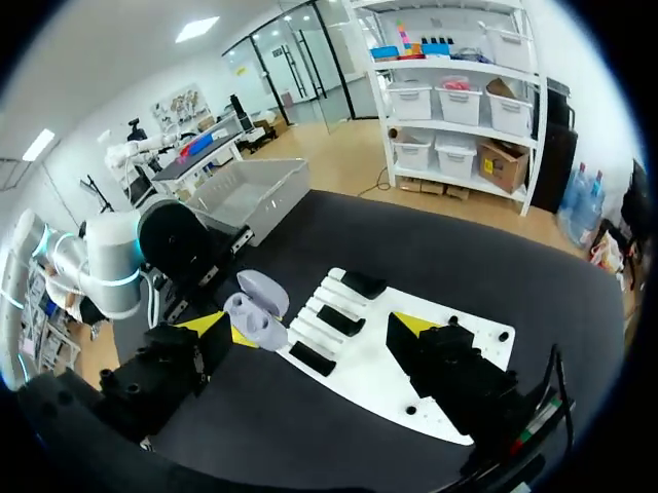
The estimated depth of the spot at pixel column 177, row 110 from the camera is 3.21 metres.
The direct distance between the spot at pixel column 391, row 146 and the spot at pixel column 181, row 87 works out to 4.46 metres.
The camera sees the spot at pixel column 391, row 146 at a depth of 1.46 metres.
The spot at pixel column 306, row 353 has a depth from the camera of 0.23 metres.
